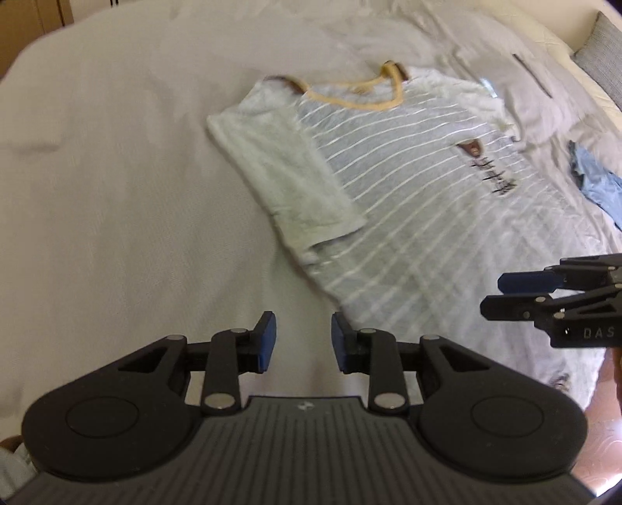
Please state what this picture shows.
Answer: The picture shows a grey striped shirt with a yellowish neckline lying on a pale bed cover, with black gripper hardware in the foreground and at the right edge.
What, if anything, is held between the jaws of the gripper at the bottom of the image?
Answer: The gripper at the bottom is holding nothing, as its jaws are open and empty.
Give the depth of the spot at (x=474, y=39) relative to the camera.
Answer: Around 54.8 cm
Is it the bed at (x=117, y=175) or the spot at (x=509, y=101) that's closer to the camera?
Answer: The bed at (x=117, y=175)
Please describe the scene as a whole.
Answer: A short-sleeved grey shirt with white stripes and a yellowish neckline is spread on a bed with a pale cover. A piece of blue fabric and a grey cushion are partly visible at the right. An open black gripper occupies the bottom of the view, and another black gripper extends in from the right edge.
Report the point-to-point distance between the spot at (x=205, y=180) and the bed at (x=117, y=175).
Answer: Around 10.1 cm
